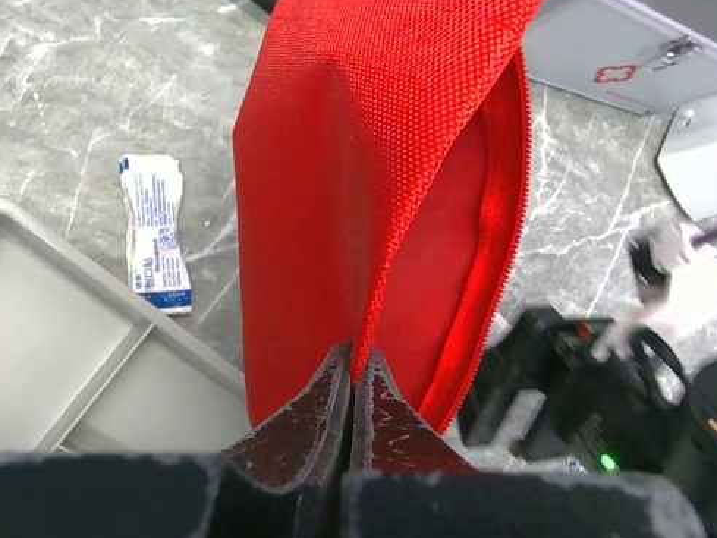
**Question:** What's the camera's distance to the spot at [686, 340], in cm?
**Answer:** 59.4 centimetres

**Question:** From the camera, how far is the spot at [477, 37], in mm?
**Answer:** 111 millimetres

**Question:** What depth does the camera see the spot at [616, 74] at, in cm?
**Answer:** 47.6 centimetres

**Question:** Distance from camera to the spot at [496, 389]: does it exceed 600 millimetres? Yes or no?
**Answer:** no

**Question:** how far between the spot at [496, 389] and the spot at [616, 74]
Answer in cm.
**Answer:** 31.1 centimetres

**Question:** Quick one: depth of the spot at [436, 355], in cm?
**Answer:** 18.4 centimetres

